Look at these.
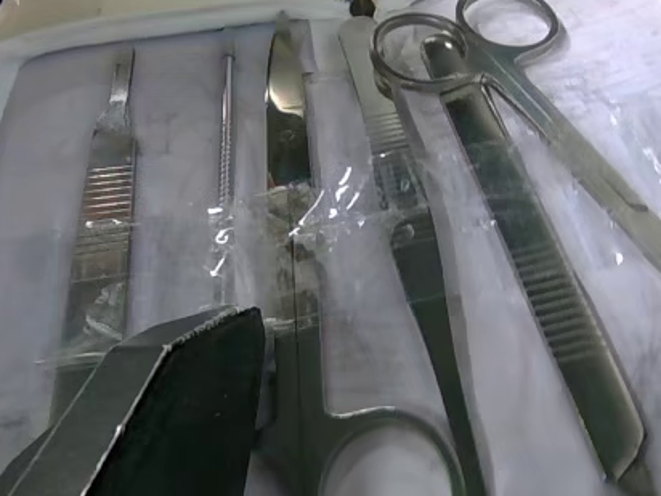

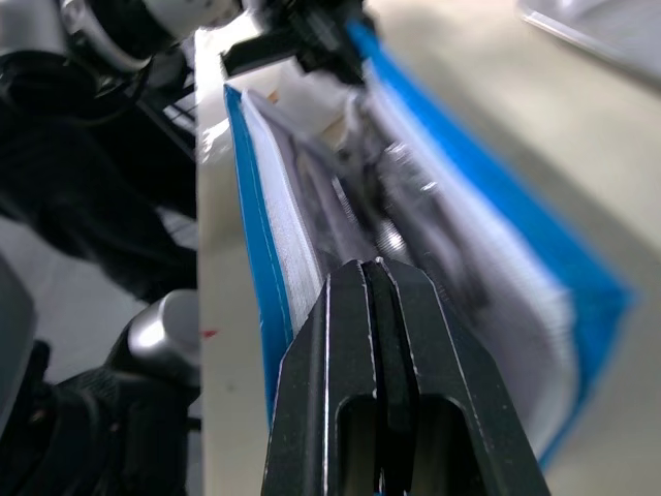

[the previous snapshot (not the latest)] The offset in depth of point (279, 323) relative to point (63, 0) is -3 in.
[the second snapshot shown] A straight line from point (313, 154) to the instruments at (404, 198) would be 2 in long.
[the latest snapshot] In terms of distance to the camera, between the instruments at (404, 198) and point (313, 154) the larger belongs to point (313, 154).
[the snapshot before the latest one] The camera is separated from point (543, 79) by 5 in.
